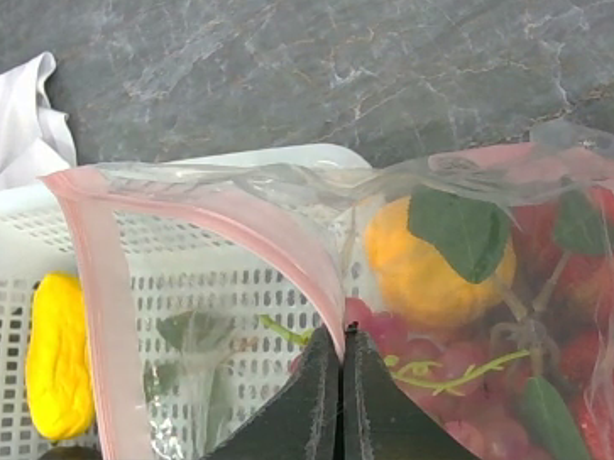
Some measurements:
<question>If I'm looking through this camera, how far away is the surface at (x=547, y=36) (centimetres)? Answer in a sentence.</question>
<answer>Relative to the camera, the surface at (x=547, y=36) sits at a depth of 40.4 cm.</answer>
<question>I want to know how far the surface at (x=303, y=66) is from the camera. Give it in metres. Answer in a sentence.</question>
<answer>From the lens, the surface at (x=303, y=66) is about 0.487 m away.</answer>
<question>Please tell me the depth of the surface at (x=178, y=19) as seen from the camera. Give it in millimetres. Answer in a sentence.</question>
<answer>The surface at (x=178, y=19) has a depth from the camera of 556 mm.</answer>
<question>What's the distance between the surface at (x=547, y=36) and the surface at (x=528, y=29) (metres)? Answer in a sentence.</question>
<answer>Measured point to point, the surface at (x=547, y=36) and the surface at (x=528, y=29) are 0.013 m apart.</answer>
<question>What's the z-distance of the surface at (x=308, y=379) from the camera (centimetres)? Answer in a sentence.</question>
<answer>The camera is separated from the surface at (x=308, y=379) by 11.0 cm.</answer>
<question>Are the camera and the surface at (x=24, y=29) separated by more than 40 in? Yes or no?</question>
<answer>no</answer>
